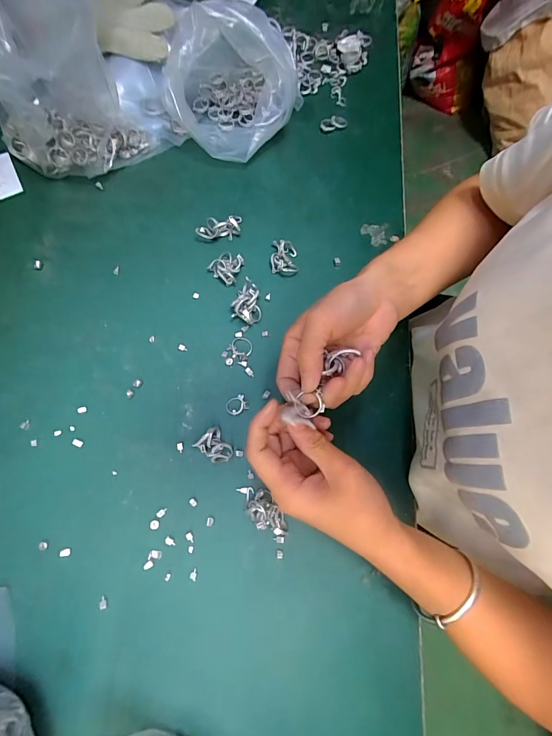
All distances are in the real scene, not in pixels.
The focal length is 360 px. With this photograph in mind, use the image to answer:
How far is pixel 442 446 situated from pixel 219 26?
0.479 m

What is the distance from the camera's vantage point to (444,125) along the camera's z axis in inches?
55.25

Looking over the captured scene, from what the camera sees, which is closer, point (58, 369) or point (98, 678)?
point (98, 678)

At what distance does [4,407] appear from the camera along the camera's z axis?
375 mm

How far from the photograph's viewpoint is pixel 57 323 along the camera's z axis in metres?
0.404

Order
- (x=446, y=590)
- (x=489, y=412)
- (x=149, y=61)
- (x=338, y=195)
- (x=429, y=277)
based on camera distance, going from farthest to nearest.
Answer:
(x=149, y=61)
(x=338, y=195)
(x=429, y=277)
(x=446, y=590)
(x=489, y=412)

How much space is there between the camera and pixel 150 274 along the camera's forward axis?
420 millimetres

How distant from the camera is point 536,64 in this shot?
1082 mm

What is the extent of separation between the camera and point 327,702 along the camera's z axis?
12.20 inches

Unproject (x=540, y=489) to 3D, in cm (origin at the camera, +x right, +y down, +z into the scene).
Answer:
(14.0, 6.5, 19.5)

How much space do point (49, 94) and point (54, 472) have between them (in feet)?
1.550

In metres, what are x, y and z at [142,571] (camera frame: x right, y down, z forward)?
(-0.125, 0.190, 0.333)

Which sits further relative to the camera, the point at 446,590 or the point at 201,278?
the point at 201,278

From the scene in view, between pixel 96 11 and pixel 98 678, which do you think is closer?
pixel 98 678

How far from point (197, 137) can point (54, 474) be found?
0.435 meters

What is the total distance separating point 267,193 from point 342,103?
18.0cm

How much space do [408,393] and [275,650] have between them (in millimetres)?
270

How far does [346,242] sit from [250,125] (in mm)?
212

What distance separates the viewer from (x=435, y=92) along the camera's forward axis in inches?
54.43

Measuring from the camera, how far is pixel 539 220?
0.225m

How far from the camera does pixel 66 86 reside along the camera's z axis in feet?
1.454

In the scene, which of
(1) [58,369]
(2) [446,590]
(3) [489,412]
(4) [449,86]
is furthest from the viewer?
(4) [449,86]

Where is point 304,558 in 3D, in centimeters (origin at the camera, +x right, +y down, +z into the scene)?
(2.7, 17.8, 33.7)
